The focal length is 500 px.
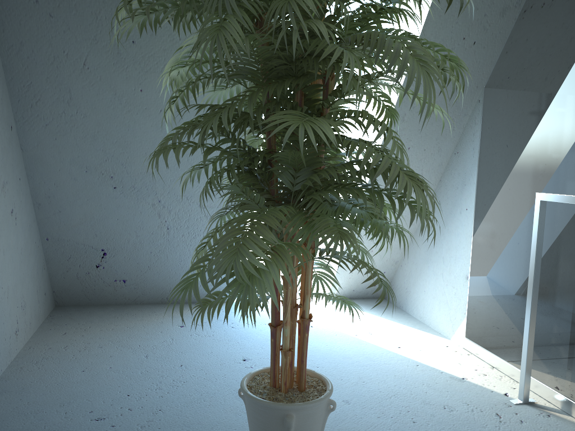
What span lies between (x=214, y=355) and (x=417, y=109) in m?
1.60

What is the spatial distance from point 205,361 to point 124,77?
1.34m

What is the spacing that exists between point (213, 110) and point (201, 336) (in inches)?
66.2

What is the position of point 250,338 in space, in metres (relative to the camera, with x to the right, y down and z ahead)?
(-0.20, 0.66, 2.68)

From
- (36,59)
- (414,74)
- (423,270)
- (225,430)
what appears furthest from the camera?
(423,270)

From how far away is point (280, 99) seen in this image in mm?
1489

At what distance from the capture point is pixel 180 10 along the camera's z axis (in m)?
1.30

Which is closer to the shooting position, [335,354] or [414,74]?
[414,74]

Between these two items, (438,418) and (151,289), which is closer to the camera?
(438,418)

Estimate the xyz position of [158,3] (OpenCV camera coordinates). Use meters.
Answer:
(-0.32, -0.53, 1.25)

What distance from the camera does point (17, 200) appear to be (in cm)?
229

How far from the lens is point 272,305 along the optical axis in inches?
59.0

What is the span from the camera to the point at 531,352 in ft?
6.60

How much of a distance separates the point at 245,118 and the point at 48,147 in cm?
144

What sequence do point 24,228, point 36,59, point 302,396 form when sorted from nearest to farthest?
point 302,396, point 36,59, point 24,228

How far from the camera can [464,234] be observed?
8.76 feet

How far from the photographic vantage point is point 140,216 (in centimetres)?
274

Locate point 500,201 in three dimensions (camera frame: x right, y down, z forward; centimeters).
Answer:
(102, -7, 238)

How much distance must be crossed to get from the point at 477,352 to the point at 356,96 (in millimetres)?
1829

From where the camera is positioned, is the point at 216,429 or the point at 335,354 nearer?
the point at 216,429

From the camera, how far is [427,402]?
6.61ft

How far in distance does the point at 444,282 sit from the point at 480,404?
0.93 m

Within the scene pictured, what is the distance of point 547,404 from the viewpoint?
2.03 m
